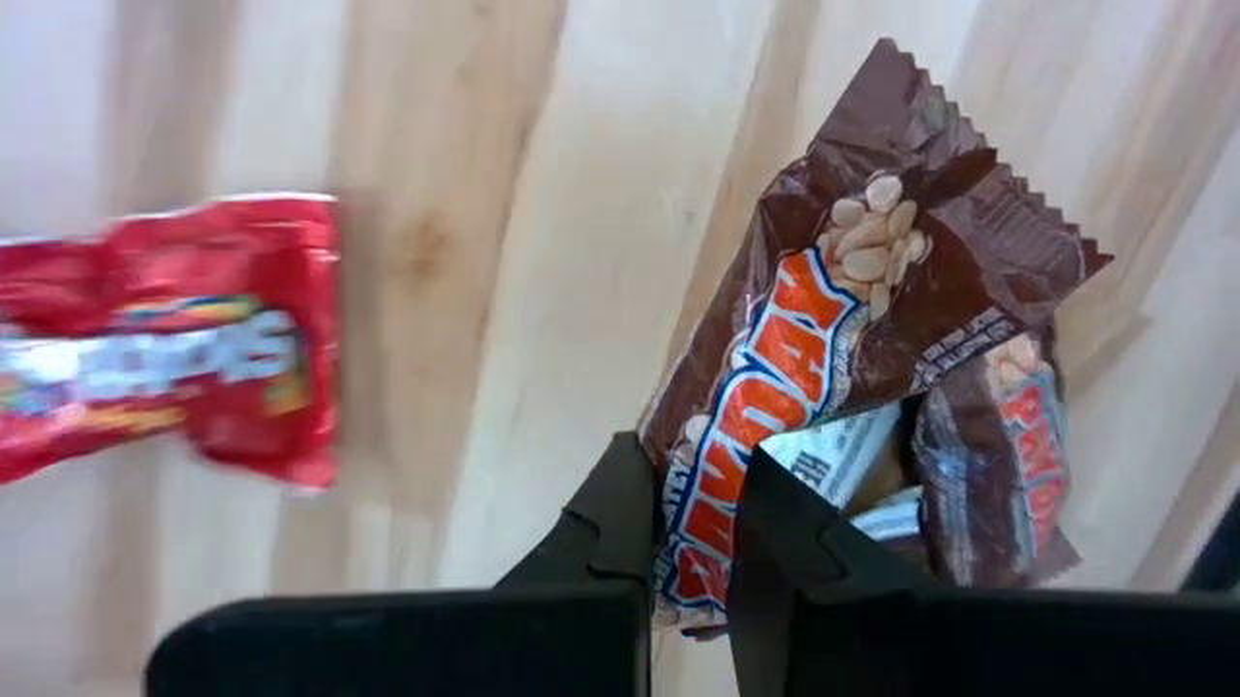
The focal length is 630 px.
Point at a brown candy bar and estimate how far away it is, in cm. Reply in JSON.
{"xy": [905, 260], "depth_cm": 8.7}
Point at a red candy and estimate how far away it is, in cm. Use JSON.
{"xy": [169, 332], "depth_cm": 12.6}
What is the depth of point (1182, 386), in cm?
18.1
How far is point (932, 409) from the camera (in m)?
0.150
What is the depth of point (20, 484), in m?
0.151
